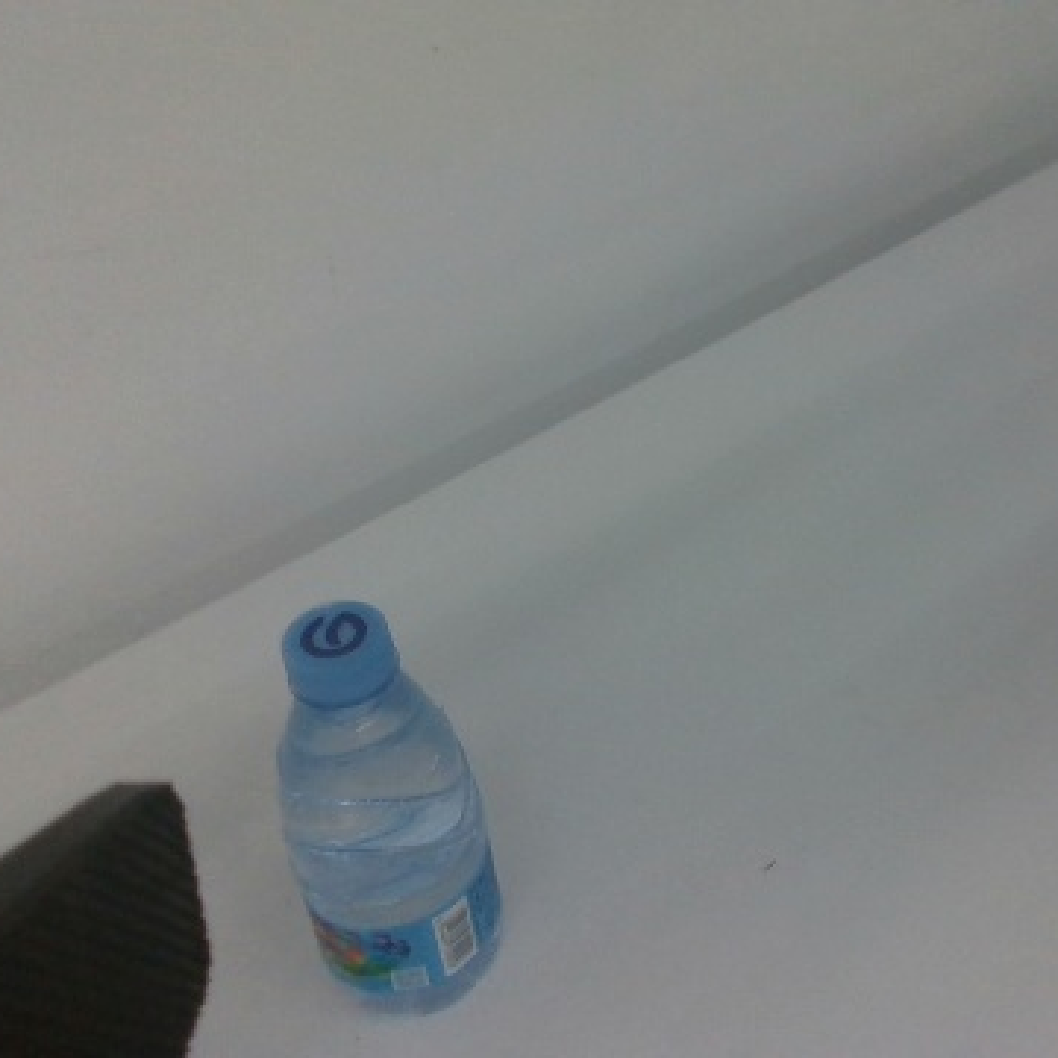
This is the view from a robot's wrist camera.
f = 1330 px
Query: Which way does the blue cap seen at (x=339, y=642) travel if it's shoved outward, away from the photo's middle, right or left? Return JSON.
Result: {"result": "left"}
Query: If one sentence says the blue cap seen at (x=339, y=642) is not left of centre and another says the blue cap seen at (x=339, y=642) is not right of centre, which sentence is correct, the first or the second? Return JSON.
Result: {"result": "the second"}
